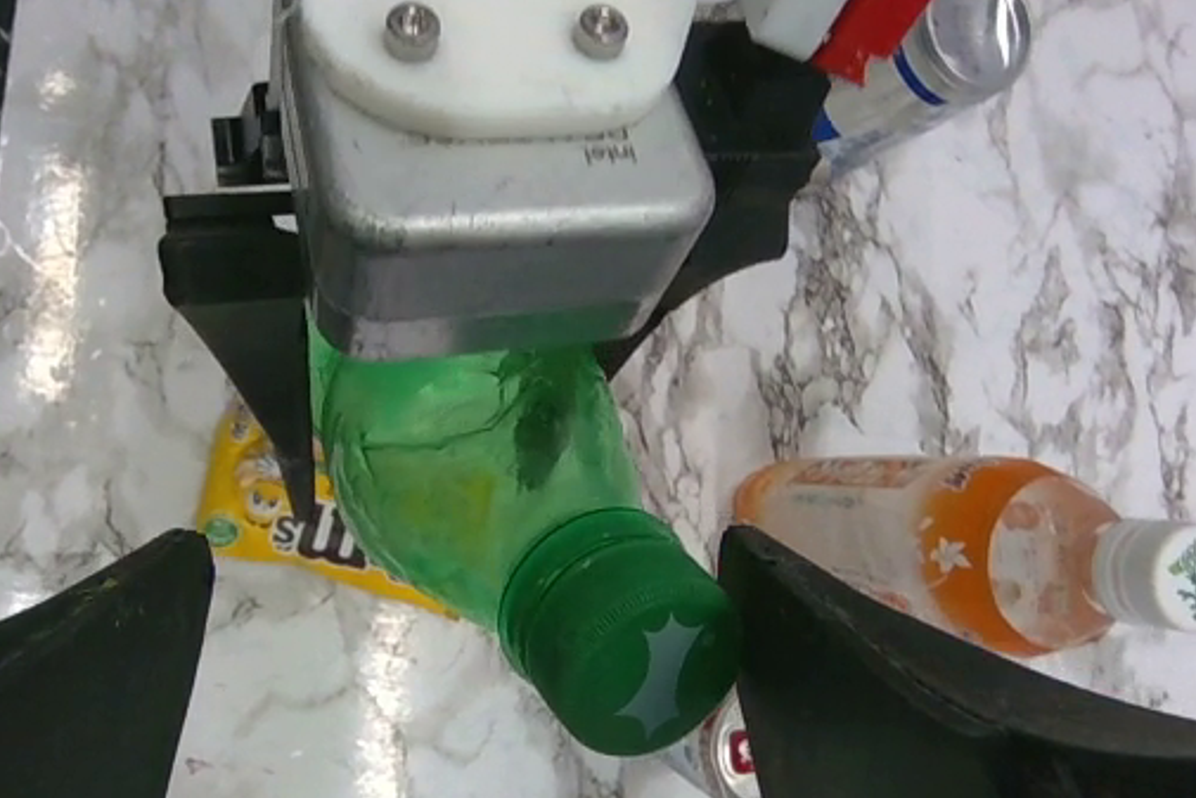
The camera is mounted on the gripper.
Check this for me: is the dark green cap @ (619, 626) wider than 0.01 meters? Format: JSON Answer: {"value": true}
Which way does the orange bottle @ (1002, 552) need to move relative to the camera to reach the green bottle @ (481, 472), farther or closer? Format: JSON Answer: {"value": "closer"}
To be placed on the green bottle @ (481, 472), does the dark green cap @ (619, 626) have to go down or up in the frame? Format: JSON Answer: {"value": "up"}
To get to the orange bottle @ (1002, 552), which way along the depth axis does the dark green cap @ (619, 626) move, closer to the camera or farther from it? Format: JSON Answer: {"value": "farther"}
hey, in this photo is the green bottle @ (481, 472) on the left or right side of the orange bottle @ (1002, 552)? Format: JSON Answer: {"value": "left"}
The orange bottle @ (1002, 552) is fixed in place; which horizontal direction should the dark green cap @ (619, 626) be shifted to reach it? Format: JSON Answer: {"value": "right"}
